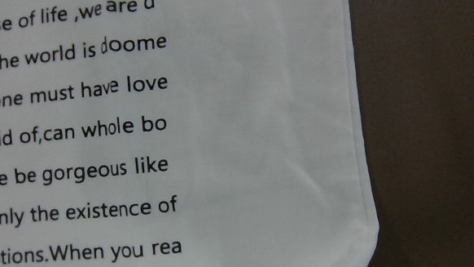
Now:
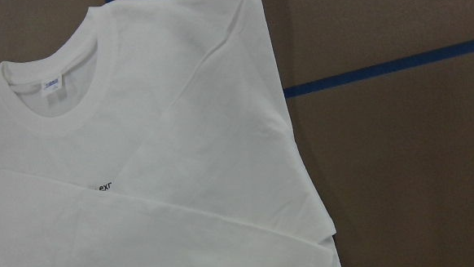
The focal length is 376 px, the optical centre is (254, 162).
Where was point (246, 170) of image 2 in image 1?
out of view
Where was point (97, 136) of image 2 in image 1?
out of view
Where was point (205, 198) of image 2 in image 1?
out of view
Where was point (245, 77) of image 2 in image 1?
out of view
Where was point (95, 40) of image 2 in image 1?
out of view
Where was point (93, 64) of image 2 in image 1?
out of view
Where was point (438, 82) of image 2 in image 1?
out of view
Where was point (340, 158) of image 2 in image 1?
out of view
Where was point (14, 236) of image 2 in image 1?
out of view
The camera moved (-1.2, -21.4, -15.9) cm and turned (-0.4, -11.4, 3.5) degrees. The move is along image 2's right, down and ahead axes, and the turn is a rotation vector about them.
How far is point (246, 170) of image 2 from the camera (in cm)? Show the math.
Same point in image 1: out of view, so can't triangulate
Depth ≈ 37.4 cm
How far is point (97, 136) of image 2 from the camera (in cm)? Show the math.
Same point in image 1: out of view, so can't triangulate
Depth ≈ 43.7 cm
